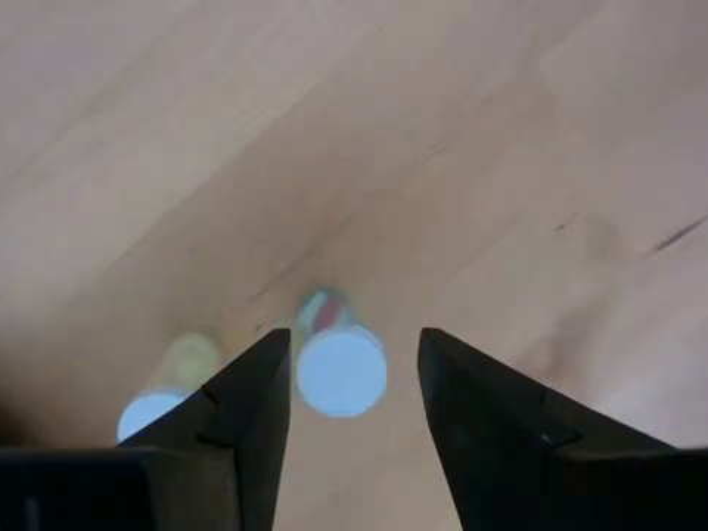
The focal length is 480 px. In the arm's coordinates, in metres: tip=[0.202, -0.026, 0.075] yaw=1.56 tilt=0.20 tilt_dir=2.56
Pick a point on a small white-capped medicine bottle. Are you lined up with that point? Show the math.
Small white-capped medicine bottle: at (339, 370)
Spot straight below the gripper: (331, 317)
Error right in the image: about 0.002 m
Error up in the image: about -0.015 m
Image right, in the arm's axes = (cos(yaw), sin(yaw)) = (cos(1.56), sin(1.56)) = (0.011, 1.000)
Image up, in the arm's axes = (-sin(yaw), cos(yaw)) = (-1.000, 0.011)
Move = error right * image right + error up * image up = 0.002 * (0.011, 1.000) + (-0.015) * (-1.000, 0.011) = (0.015, 0.002) m
New position = tip + move = (0.202, -0.026) + (0.015, 0.002) = (0.217, -0.024) m
Length of the move = sqrt(0.015^2 + 0.002^2) = 0.015 m
Lined up (within 0.02 m)? 0.015 < 0.02, so yes
